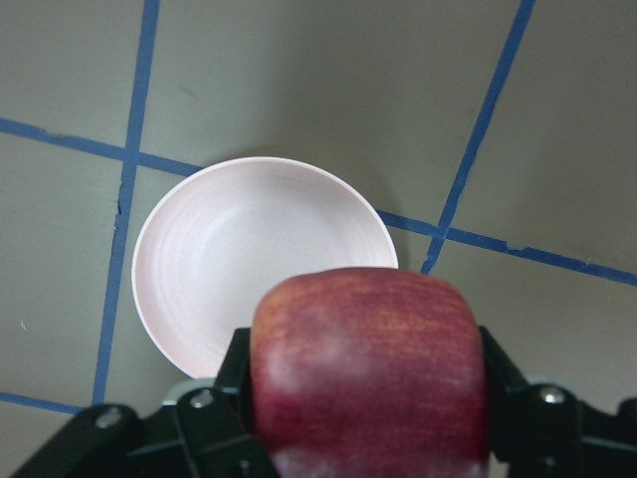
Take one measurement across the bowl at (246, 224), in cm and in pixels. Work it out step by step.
Real size ~ 18.3 cm
Edge pixels: (138, 313), (350, 187)
Size in the image = sqrt((350 - 138)**2 + (313 - 187)**2) = 247 px
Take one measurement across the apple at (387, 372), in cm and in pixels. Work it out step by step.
Real size ~ 6.3 cm
Edge pixels: (251, 372), (484, 372)
Size in the image = 484 - 251 = 233 px
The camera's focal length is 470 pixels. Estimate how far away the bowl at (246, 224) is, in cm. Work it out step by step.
Distance = focal length * real size / size in the image = 470 * 18.3 / 247 = 34.8 cm
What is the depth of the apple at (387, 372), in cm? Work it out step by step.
Distance = focal length * real size / size in the image = 470 * 6.3 / 233 = 12.7 cm
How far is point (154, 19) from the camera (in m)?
0.307
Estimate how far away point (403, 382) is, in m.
0.117
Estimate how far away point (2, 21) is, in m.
0.304
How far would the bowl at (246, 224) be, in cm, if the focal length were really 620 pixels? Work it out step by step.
Distance = focal length * real size / size in the image = 620 * 18.3 / 247 = 45.9 cm
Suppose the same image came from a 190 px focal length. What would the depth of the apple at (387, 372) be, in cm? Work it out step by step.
Distance = focal length * real size / size in the image = 190 * 6.3 / 233 = 5.1 cm
